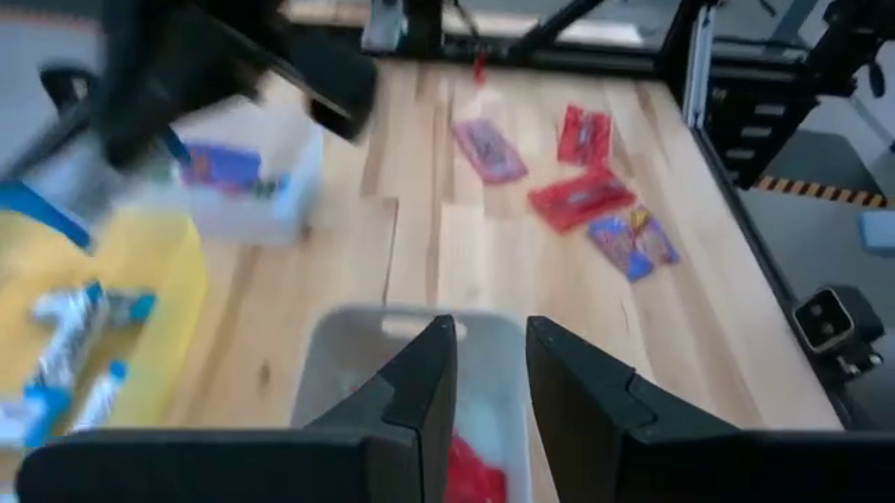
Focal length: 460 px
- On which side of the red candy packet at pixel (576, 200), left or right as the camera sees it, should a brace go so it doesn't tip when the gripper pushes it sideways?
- Right.
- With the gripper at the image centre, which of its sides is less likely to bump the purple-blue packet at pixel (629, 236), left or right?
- Left.
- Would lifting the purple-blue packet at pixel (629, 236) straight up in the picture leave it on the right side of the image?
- Yes.
